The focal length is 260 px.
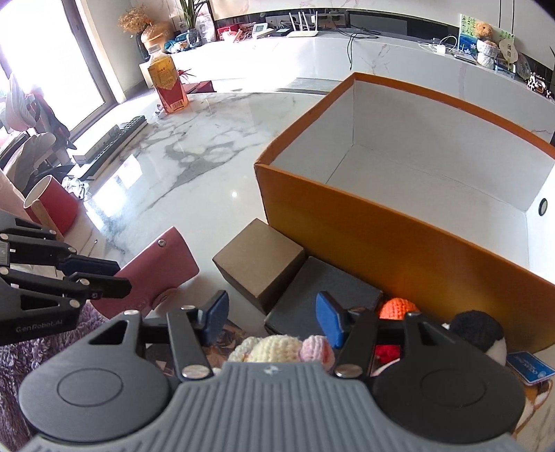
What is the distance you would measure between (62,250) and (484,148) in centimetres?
44.0

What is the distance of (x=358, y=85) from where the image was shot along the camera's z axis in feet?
0.90

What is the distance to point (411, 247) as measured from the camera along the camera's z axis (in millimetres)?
144

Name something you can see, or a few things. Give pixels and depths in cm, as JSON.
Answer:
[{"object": "knitted toys", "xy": [277, 348], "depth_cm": 15.2}]

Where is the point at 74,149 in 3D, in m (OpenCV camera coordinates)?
(-1.266, -0.494, 1.214)

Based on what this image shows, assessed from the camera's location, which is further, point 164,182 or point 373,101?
point 164,182

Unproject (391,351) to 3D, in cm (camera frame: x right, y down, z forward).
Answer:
(8.2, 8.9, 15.8)

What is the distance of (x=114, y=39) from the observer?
64.63 inches

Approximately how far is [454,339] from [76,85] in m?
2.92

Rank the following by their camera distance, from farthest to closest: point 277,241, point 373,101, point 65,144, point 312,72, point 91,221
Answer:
point 312,72 > point 65,144 > point 91,221 > point 373,101 > point 277,241

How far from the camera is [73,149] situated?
1.20 metres

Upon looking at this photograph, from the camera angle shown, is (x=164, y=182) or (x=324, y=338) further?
(x=164, y=182)

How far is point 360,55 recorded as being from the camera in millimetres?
1256

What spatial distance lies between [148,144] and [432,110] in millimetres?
503

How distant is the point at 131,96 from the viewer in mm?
2107

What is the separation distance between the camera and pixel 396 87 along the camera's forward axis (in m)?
0.25

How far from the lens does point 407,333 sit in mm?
72

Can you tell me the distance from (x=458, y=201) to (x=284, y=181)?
0.800 ft
